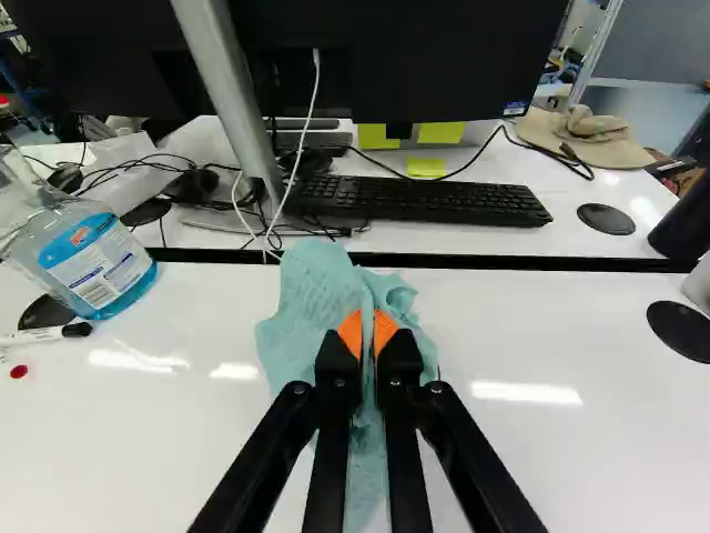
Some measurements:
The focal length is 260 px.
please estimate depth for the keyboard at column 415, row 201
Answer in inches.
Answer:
17.6 in
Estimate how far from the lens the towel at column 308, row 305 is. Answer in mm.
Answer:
190 mm
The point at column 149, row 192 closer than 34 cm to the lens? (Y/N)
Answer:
N
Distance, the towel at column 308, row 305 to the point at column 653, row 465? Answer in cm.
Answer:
33.5 cm
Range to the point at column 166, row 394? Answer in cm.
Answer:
27.6 cm
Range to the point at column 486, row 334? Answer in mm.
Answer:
317 mm
